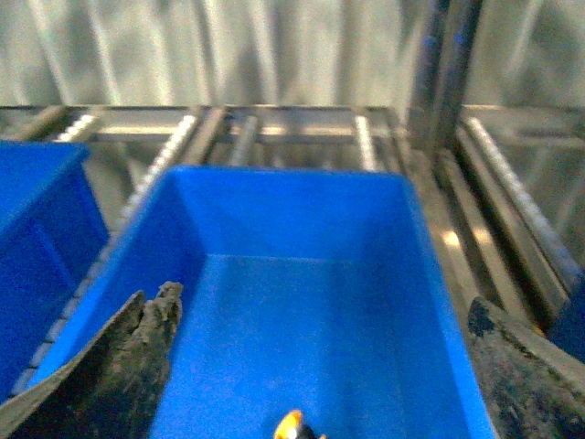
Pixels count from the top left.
Of the pair the spot at <155, 45> and the yellow-orange cap at <290, 426>, the one farther out is the spot at <155, 45>.
Looking at the spot at <53, 397> and the spot at <95, 128>, what sits nearer the lens is the spot at <53, 397>.
Weighing the spot at <334, 74> against the spot at <476, 177> for camera distance, the nearer is the spot at <476, 177>.
The z-distance from the camera to the spot at <234, 23> is 92.1 centimetres.
The distance between the lens and the spot at <391, 391> is 44.0 centimetres.
The straight-line distance between the yellow-orange cap at <290, 426> and the spot at <53, 397> is 36.9 centimetres.
distance from the spot at <476, 177> to the spot at <155, 45> is roughly 85.8 centimetres
